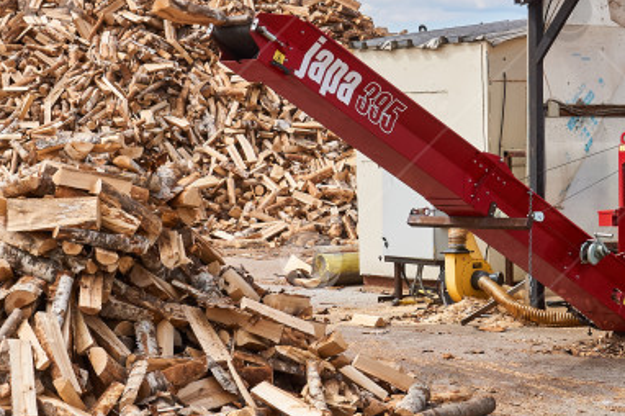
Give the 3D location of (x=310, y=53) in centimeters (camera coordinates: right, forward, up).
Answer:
(-2, 895, 104)

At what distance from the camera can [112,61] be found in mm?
26168

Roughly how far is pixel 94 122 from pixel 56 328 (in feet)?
55.4

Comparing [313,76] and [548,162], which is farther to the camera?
[548,162]

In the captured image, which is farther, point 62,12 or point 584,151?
point 62,12

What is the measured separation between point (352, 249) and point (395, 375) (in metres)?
8.23

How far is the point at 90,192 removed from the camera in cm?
845

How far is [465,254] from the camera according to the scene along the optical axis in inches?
528

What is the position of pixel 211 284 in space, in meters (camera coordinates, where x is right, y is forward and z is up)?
(-0.69, 9.29, -0.53)

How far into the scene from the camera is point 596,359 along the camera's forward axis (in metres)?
10.4

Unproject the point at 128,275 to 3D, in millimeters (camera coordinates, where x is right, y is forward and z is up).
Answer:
(-1205, 8845, -444)

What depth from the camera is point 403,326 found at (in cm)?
1261

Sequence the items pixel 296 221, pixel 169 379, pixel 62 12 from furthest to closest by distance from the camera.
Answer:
pixel 62 12 > pixel 296 221 > pixel 169 379

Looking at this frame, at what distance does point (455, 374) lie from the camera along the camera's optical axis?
32.3 feet

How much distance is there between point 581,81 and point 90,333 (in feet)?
22.7

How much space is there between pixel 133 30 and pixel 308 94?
18.9 metres

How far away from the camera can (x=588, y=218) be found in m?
13.5

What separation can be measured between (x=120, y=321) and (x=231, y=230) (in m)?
14.5

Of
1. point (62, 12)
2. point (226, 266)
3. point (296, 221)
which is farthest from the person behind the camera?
point (62, 12)

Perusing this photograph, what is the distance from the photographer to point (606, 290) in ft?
34.2

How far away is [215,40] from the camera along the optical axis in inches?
357

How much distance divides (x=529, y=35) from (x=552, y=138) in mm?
1175

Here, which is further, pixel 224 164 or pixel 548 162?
pixel 224 164
